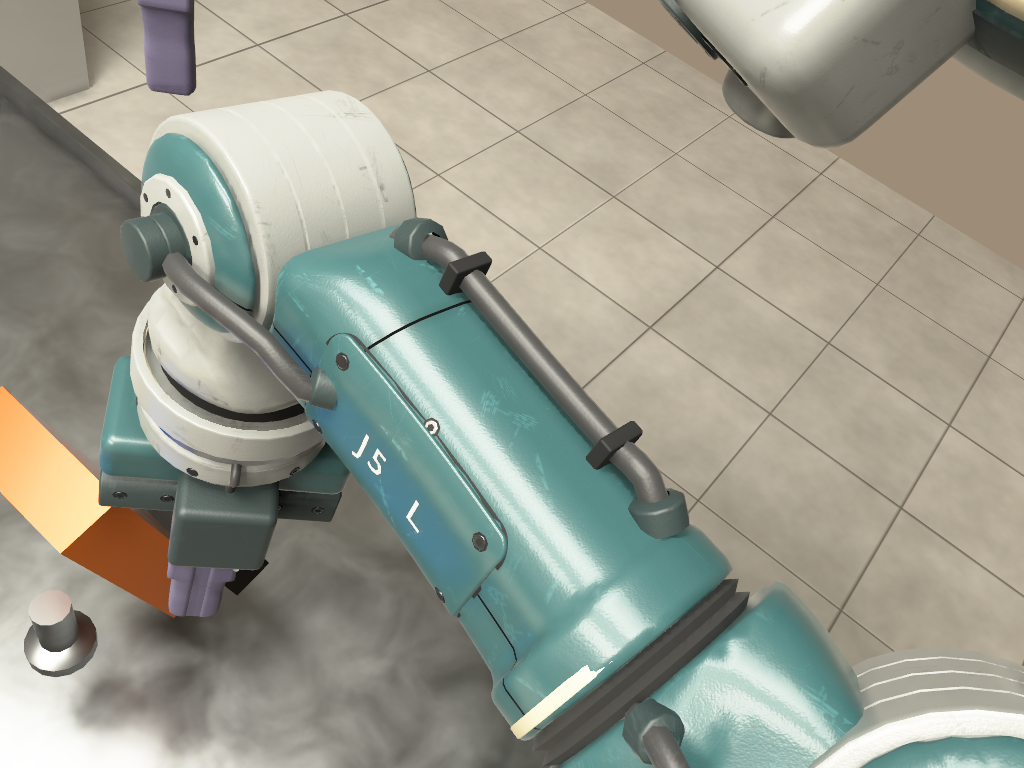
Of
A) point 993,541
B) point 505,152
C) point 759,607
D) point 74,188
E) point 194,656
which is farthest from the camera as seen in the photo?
point 505,152

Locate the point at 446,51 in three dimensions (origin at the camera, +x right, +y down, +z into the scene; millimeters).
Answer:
(-203, -1029, 2799)

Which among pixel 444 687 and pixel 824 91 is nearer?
pixel 824 91

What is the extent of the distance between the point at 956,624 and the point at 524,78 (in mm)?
1934

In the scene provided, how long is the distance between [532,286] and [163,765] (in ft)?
5.767

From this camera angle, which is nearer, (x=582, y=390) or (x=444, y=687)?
(x=582, y=390)

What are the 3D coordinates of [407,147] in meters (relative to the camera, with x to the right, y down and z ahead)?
(-0.282, -0.638, 2.442)

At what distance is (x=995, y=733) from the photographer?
154 mm

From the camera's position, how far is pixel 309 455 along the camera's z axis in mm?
299

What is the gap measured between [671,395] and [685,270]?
1.494ft

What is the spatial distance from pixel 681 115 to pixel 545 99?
0.456 m

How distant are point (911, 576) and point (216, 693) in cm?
170.4

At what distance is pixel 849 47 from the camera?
0.875ft

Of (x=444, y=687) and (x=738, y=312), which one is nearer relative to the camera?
(x=444, y=687)

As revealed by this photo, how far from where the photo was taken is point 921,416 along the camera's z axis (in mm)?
2234

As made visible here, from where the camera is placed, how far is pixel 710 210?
2.585 metres

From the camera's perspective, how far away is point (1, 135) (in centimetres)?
82.7

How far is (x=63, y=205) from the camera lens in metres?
0.789

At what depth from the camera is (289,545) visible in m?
0.634

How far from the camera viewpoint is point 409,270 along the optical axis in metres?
0.214

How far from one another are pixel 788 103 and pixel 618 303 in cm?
196.7

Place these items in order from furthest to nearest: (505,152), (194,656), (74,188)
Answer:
(505,152) → (74,188) → (194,656)

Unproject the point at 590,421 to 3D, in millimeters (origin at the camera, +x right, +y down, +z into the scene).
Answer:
(17, 8, 199)
